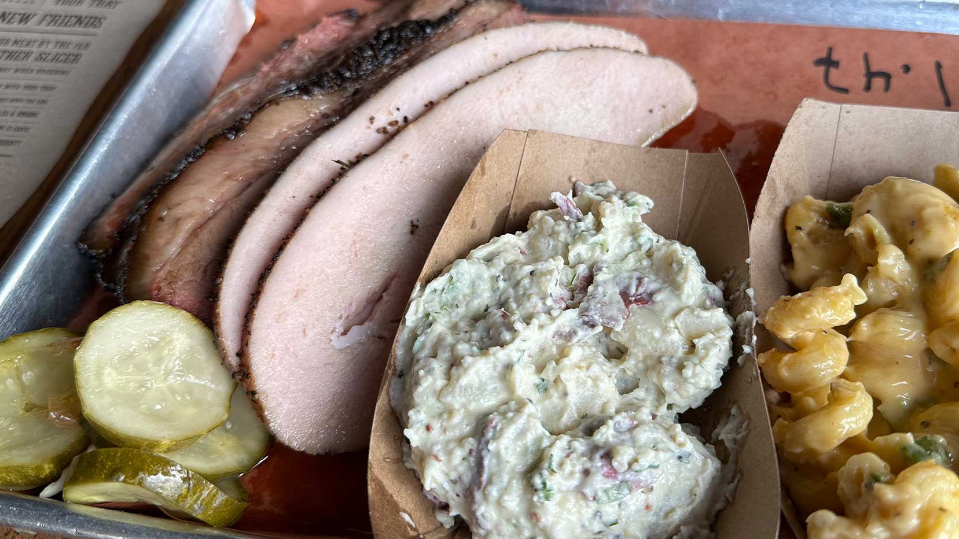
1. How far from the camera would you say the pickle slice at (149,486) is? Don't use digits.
twenty-seven centimetres
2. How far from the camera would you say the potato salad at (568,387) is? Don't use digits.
twenty-seven centimetres
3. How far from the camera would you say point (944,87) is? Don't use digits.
thirty-nine centimetres
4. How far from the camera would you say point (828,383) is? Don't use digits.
twenty-seven centimetres
